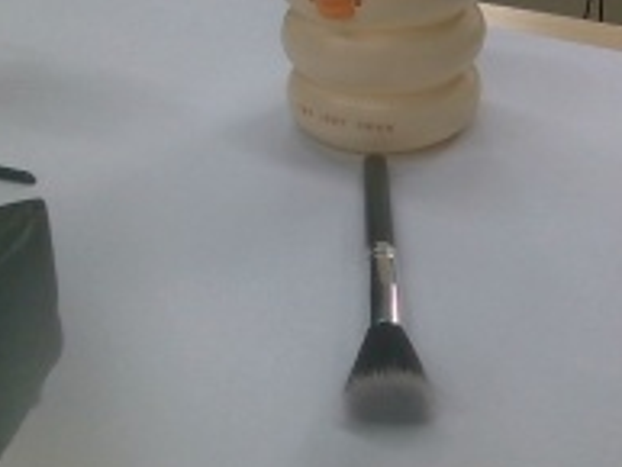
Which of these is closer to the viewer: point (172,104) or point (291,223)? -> point (291,223)
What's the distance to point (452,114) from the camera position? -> ~13.4 inches
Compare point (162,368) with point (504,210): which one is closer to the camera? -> point (162,368)
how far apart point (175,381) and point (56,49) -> ~13.6 inches
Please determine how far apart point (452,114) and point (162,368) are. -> ~7.3 inches
